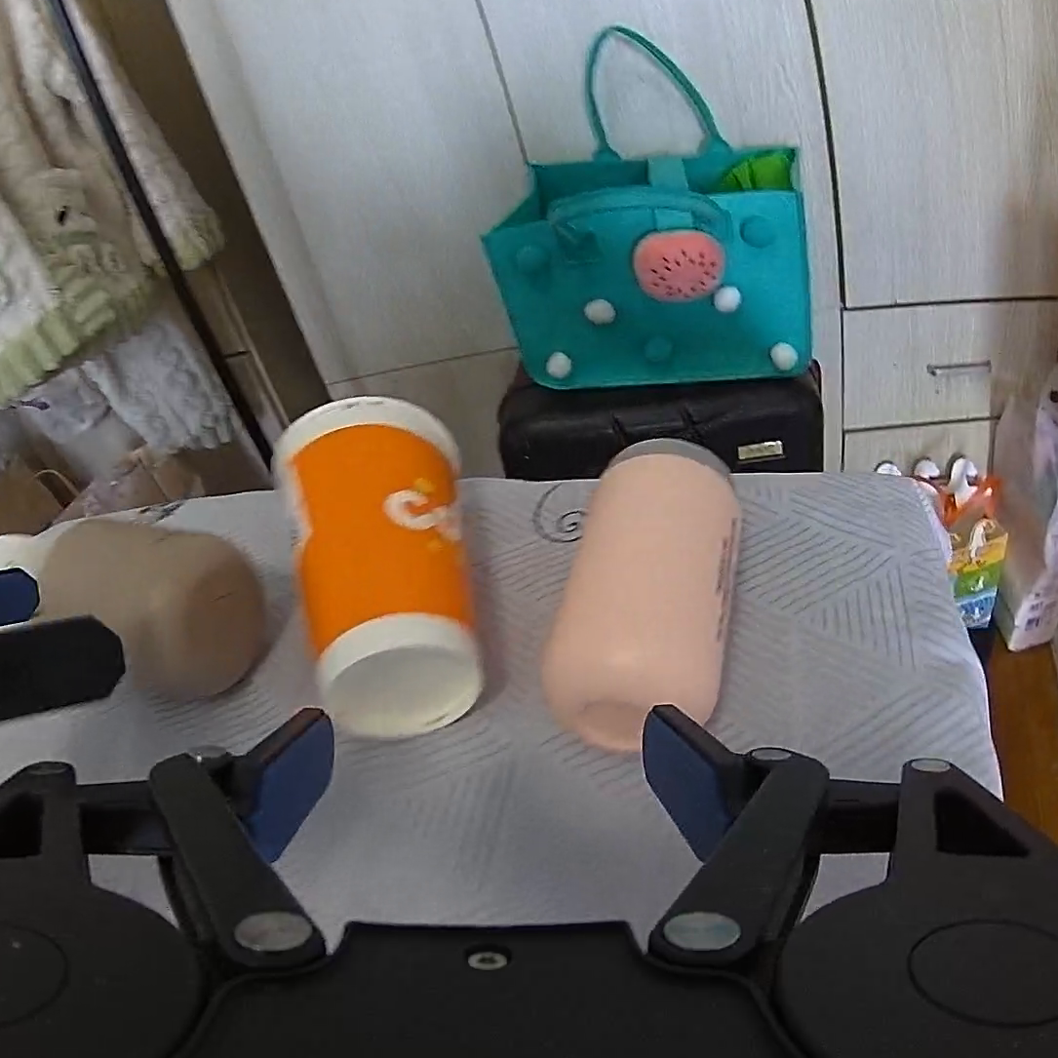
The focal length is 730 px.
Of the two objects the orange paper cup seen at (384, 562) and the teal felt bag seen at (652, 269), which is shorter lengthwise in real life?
orange paper cup
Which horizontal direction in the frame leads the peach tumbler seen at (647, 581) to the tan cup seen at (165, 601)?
left
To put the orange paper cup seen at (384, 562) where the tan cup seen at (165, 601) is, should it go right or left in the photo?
left
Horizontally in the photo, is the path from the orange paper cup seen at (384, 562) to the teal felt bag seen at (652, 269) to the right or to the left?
right
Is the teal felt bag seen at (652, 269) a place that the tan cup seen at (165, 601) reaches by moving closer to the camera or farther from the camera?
farther
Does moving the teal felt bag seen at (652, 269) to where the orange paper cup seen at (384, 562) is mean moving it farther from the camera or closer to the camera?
closer
